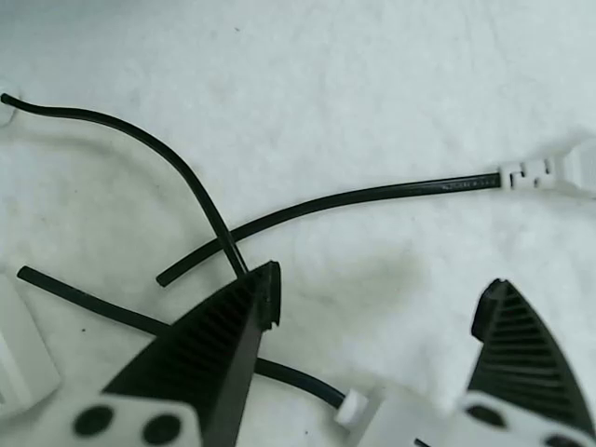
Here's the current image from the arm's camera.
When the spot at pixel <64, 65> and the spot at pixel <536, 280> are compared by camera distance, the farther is the spot at pixel <64, 65>.
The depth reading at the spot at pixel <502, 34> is 158 millimeters.
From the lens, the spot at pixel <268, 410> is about 154 millimeters away.
